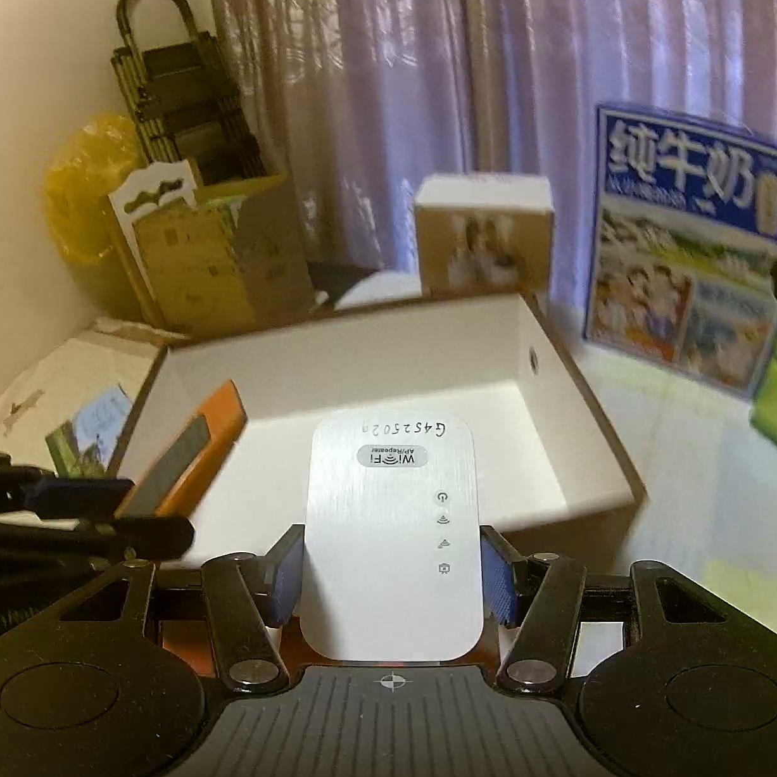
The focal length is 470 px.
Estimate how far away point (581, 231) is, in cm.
127.1
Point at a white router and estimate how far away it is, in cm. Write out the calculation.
Pixel: (391, 582)
Opposite edges: (304, 535), (478, 537)
Apparent size = √((478 - 304)² + (537 - 535)²) = 174 px
Actual size ≈ 4.9 cm
Depth = focal length · actual size / apparent size = 470 · 4.9 / 174 = 13.2 cm
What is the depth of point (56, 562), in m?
0.095
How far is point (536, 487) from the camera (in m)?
0.382
